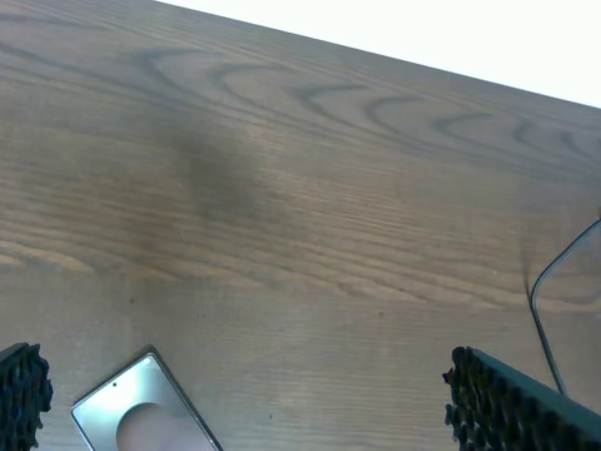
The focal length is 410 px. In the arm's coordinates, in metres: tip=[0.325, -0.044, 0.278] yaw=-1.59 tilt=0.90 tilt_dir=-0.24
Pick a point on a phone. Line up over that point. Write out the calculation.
Phone: at (137, 415)
Spot straight below the gripper: (165, 393)
Offset right in the image ≈ -0.022 m
Offset up in the image ≈ -0.016 m
Image right, in the arm's axes = (cos(yaw), sin(yaw)) = (cos(-1.59), sin(-1.59)) = (-0.019, -1.000)
Image up, in the arm's axes = (-sin(yaw), cos(yaw)) = (1.000, -0.019)
Move = offset right × image right + offset up × image up = -0.022 × (-0.019, -1.000) + (-0.016) × (1.000, -0.019) = (-0.016, 0.022) m
New position = tip + move = (0.325, -0.044) + (-0.016, 0.022) = (0.309, -0.022) m
Length of the move = √((-0.016)² + 0.022²) = 0.027 m
Lined up already (within 0.02 m)? 0.027 ≥ 0.02, so no
